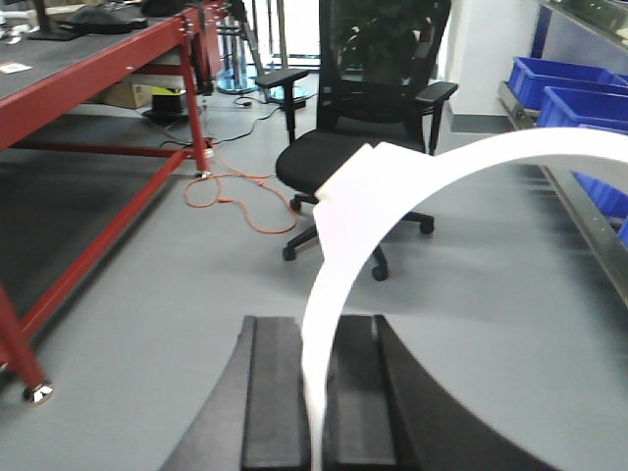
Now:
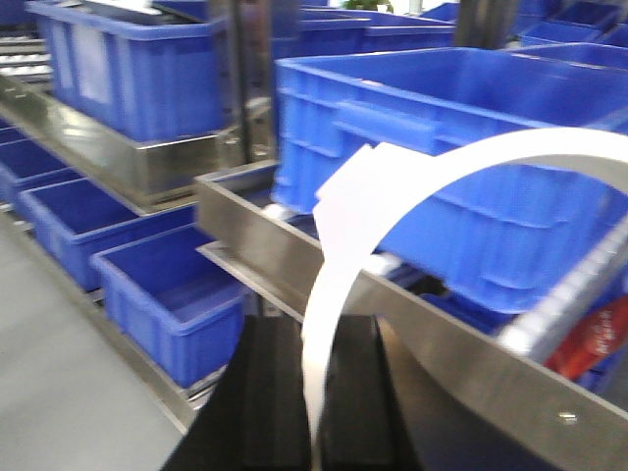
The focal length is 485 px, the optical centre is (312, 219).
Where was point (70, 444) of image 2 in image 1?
[241, 321]
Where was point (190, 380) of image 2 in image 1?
hidden
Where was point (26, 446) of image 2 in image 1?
[210, 314]
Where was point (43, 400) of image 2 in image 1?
[226, 286]
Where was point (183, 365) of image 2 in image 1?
hidden
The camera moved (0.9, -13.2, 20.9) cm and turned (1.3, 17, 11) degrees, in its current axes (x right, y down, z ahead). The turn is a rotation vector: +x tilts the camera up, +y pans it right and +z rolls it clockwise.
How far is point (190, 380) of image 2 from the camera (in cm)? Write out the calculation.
In image 1: hidden, so can't triangulate
Depth ~ 101.2 cm
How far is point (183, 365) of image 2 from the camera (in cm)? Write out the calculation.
In image 1: hidden, so can't triangulate
Depth ~ 97.9 cm
